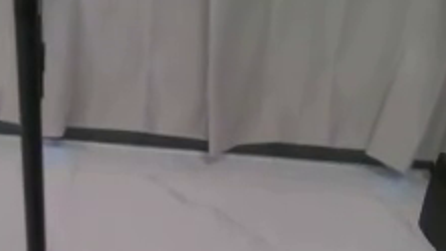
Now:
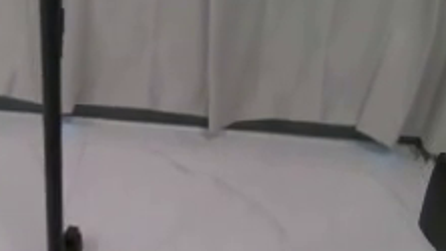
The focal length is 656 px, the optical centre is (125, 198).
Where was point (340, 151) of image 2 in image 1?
[348, 176]
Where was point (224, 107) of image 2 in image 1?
[224, 129]
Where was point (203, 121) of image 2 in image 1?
[203, 145]
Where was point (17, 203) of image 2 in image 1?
[1, 239]
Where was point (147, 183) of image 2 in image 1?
[143, 215]
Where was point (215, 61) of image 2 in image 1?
[216, 81]
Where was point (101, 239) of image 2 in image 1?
out of view
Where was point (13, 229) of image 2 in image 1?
out of view
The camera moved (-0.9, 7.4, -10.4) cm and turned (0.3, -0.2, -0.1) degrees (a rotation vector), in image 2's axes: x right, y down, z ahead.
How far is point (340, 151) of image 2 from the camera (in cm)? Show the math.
Same point in image 1: (348, 176)
Lens distortion: small
With the camera's turn undone = (348, 176) rotated by (-0.3, 0.2, 0.1) degrees = (351, 180)
Disparity in y = 180 − 151 = 29 px
Pixels from centre = 180 − 198 = -18 px
Depth = (focal length × move down − pixels from centre × move ahead) / disparity = (656 × 7.4 − (-18) × (-10.4)) / 29 = (4854.4 − 187.2) / 29 = 4667.2 / 29 = 160.9 cm
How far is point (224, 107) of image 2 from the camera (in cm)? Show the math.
Same point in image 1: (224, 129)
Lens distortion: small
With the camera's turn undone = (224, 129) rotated by (-0.3, 0.2, 0.1) degrees = (226, 133)
Disparity in y = 133 − 107 = 26 px
Pixels from centre = 133 − 198 = -65 px
Depth = (focal length × move down − pixels from centre × move ahead) / disparity = (656 × 7.4 − (-65) × (-10.4)) / 26 = (4854.4 − 676) / 26 = 4178.4 / 26 = 160.7 cm
